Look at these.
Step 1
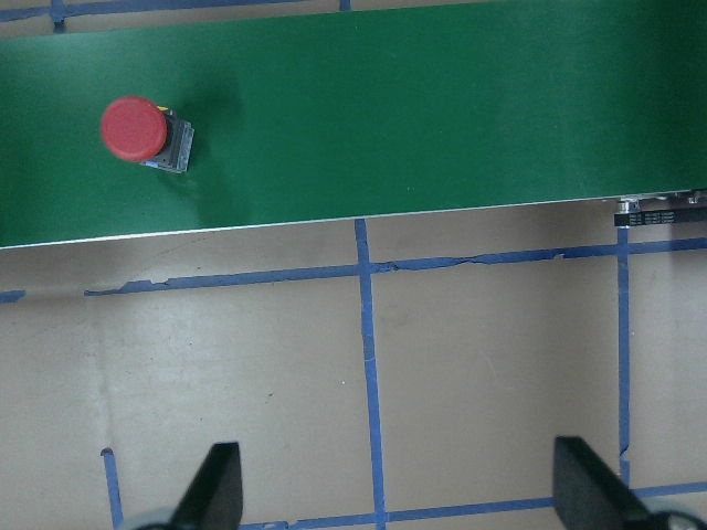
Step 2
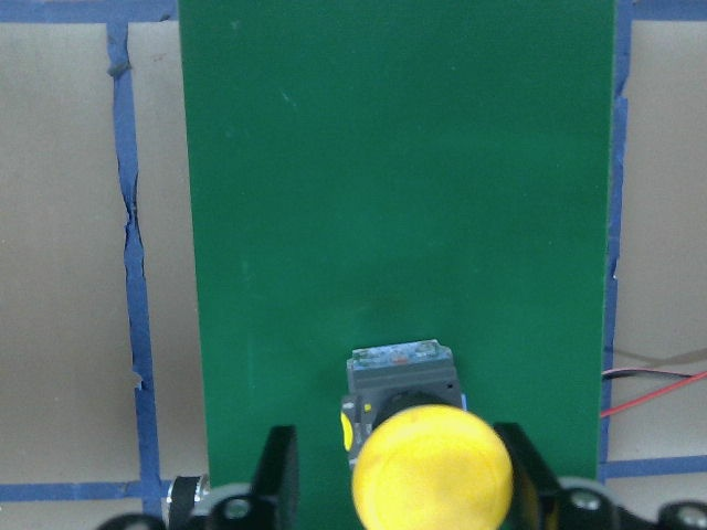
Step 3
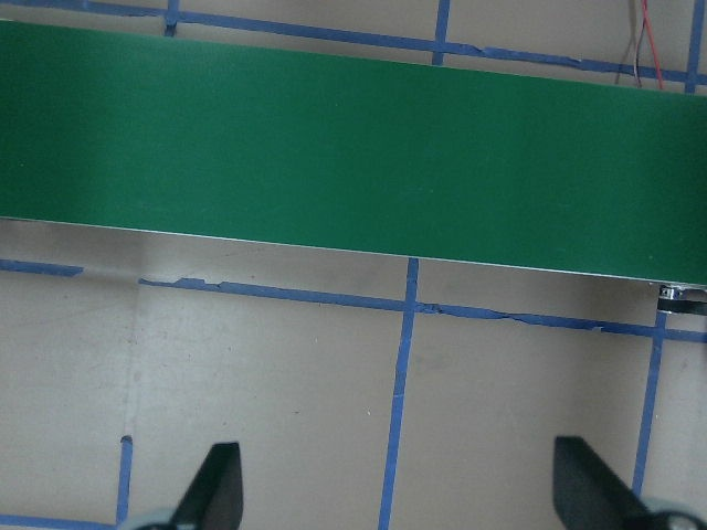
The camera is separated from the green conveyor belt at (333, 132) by 40.1 cm.
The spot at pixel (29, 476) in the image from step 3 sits 47.9 cm from the camera.
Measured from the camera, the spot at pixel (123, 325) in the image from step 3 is 47.3 cm away.
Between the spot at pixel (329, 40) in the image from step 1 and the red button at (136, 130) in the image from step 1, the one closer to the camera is the red button at (136, 130) in the image from step 1.
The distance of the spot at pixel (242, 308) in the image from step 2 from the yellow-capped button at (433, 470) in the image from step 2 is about 8.8 cm.
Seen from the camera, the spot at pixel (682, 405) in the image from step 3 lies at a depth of 48.7 cm.
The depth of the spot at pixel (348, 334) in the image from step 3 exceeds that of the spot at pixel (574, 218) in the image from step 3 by 7.4 cm.
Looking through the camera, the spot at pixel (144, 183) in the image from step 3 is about 39.9 cm away.
